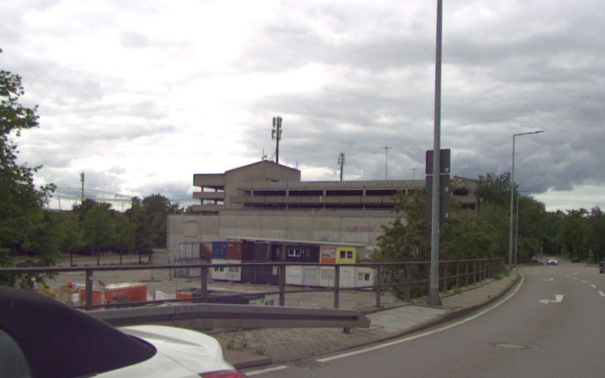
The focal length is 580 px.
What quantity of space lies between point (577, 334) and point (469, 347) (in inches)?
138

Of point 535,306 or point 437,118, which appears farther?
point 535,306

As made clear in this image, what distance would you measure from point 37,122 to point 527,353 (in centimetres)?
1488

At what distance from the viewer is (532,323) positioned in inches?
521

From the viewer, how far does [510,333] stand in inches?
440

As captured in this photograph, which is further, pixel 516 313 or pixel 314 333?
pixel 516 313

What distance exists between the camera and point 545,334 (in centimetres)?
1138

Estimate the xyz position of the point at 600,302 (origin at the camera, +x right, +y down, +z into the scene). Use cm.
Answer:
(906, 344, 1929)

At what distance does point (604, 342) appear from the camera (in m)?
10.4

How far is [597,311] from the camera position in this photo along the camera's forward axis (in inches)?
637

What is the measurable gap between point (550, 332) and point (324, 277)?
69205mm

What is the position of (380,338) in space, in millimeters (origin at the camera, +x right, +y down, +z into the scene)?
(1296, 2434, 9889)

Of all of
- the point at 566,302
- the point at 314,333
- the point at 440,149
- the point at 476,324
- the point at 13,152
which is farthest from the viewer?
the point at 566,302

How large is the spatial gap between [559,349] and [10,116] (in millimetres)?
15794

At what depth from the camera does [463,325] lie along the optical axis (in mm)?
12234

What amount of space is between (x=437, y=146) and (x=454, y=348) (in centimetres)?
700

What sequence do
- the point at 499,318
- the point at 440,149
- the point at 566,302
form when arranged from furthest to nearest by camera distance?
the point at 566,302 > the point at 440,149 > the point at 499,318

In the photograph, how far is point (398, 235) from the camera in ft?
113

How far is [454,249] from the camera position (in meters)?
33.6

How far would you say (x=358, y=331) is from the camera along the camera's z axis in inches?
395

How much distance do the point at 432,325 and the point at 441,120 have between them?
5381 millimetres

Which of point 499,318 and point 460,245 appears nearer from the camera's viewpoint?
point 499,318

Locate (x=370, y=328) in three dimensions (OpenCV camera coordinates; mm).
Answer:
(1213, 2443, 10598)
